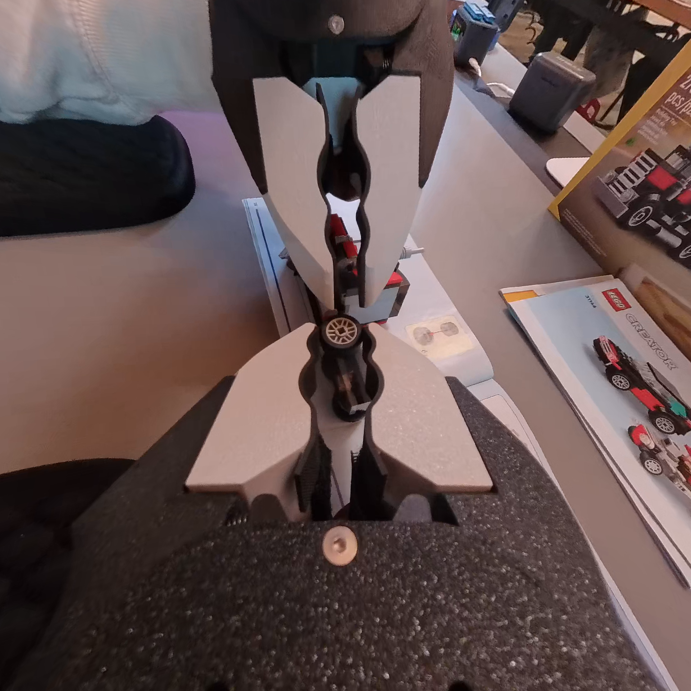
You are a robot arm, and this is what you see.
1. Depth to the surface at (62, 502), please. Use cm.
11.1 cm
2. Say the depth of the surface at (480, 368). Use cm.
19.4 cm
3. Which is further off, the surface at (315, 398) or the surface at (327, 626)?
the surface at (315, 398)
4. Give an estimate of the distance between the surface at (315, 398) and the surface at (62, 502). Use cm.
11.0 cm
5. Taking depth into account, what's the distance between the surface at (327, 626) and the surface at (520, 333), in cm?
22.7 cm
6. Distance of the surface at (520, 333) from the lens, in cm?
21.8 cm
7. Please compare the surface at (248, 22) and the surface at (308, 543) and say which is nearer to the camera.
the surface at (308, 543)
